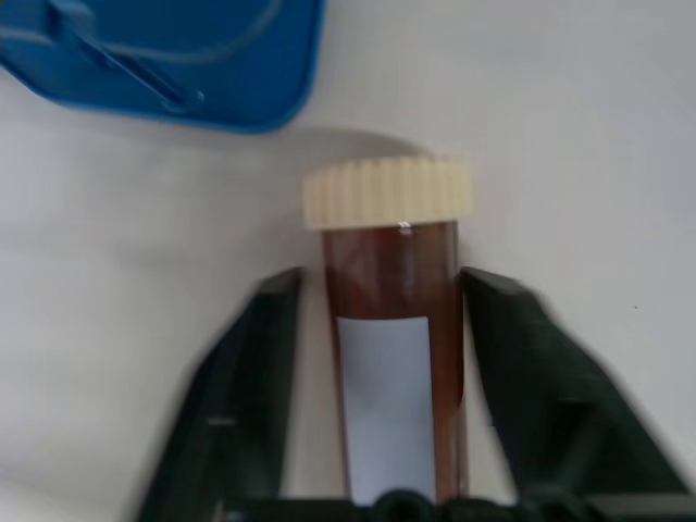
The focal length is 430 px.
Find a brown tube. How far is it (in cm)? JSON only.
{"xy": [394, 358], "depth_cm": 8.5}
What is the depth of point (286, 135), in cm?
10.5
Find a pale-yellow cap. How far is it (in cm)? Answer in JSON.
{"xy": [387, 191], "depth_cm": 8.1}
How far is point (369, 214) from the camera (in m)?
0.083
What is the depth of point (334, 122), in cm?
10.5
